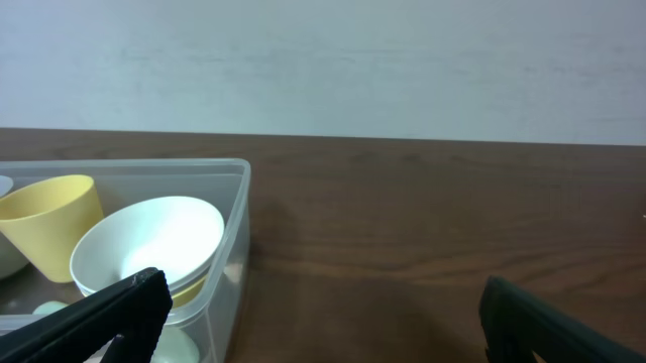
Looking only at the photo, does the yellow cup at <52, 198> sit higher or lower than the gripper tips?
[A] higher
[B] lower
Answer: A
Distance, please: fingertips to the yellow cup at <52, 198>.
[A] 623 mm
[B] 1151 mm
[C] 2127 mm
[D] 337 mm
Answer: D
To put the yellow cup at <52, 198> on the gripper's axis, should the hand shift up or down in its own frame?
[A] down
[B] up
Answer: A
